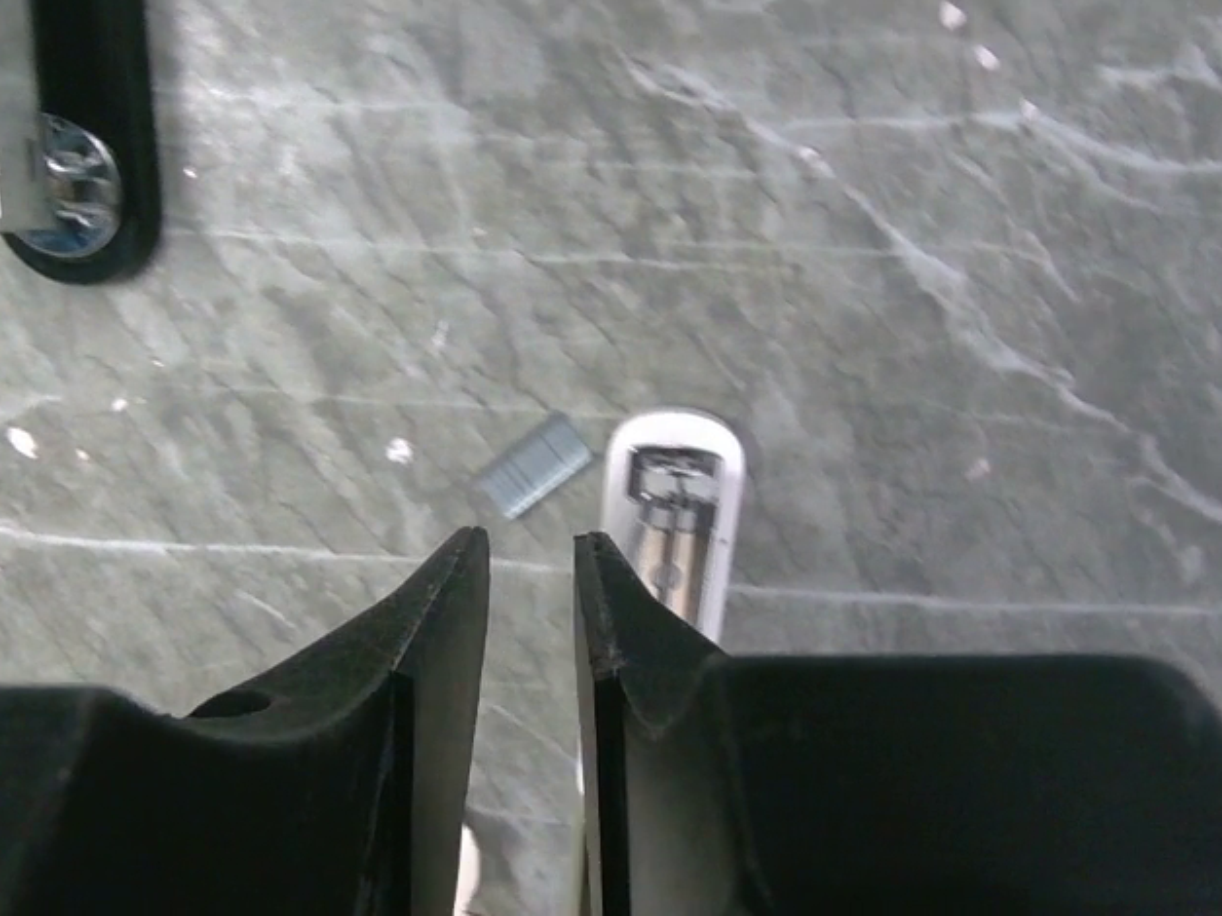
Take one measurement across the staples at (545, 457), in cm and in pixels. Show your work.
True size: about 2.6 cm
Endpoints: (491, 499), (578, 433)
Size in pixels = sqrt((578 - 491)^2 + (499 - 433)^2) = 109 px
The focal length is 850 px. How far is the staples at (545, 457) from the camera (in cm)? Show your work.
Distance from the camera = focal length * true size / size in pixels = 850 * 2.6 / 109 = 20.3 cm
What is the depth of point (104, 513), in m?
0.211
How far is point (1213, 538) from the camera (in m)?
0.188
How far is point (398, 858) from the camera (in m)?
0.078
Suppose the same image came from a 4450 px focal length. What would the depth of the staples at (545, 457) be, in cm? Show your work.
Distance from the camera = focal length * true size / size in pixels = 4450 * 2.6 / 109 = 106.1 cm
